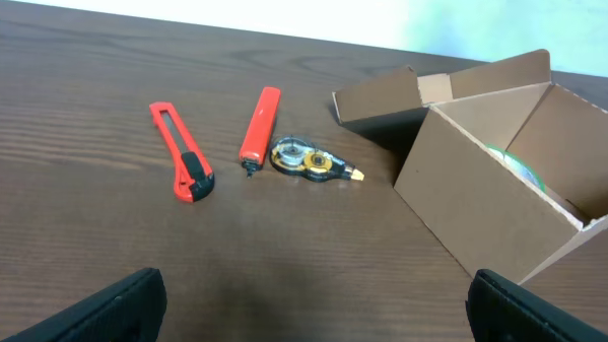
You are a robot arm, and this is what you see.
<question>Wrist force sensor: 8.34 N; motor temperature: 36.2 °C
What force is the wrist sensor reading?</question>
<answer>The wrist force sensor reads 8.34 N.</answer>
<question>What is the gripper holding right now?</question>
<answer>Nothing</answer>
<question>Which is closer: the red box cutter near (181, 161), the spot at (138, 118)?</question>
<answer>The red box cutter near (181, 161) is nearer.</answer>
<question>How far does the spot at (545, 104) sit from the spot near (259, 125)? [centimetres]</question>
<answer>Looks like 31.6 centimetres.</answer>
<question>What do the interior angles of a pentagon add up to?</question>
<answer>The interior angles of a pentagon add up to 540 degrees.</answer>
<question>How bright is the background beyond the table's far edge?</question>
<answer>Very bright, nearly washed out</answer>
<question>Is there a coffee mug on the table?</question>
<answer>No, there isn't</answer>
